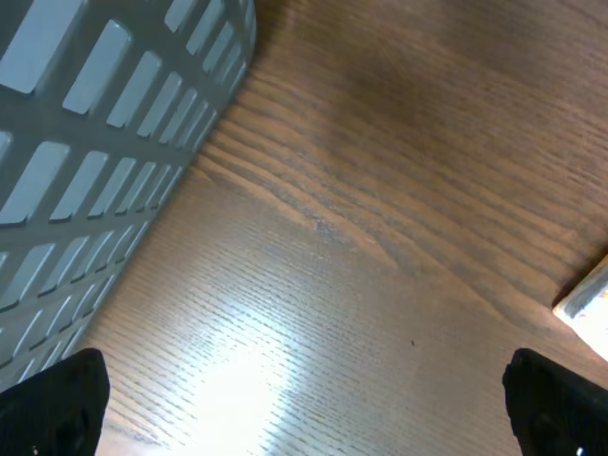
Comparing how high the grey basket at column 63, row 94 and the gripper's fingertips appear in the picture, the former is higher.
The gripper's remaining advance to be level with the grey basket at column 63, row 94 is 2 inches.
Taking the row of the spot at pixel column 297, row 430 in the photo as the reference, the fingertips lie above it.
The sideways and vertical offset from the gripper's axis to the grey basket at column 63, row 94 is 3 inches left and 2 inches up.
